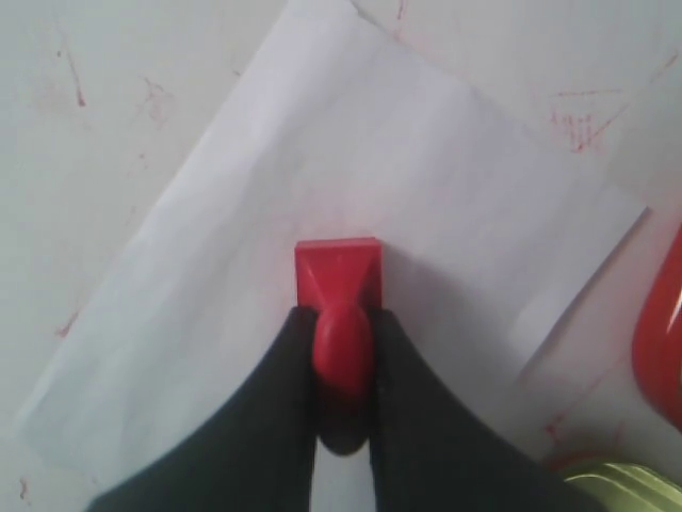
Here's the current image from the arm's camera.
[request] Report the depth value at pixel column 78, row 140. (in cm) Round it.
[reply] 14cm
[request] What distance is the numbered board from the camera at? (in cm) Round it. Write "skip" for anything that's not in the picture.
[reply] skip
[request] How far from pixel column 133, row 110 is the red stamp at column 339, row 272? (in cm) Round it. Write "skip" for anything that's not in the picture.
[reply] 7cm
